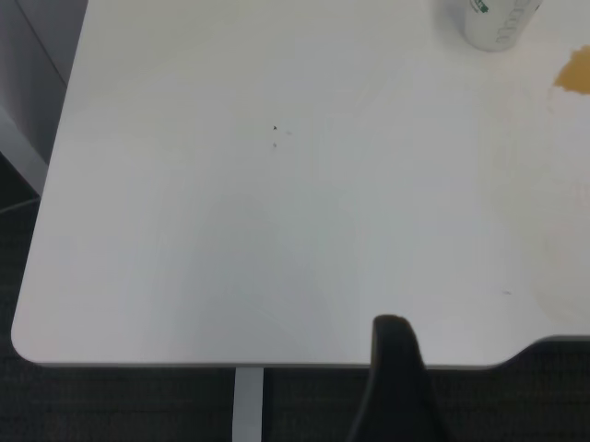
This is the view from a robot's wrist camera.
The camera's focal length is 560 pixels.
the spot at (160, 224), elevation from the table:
0 cm.
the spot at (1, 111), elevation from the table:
3 cm.
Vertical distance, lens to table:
47 cm.
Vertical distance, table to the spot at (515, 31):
3 cm.
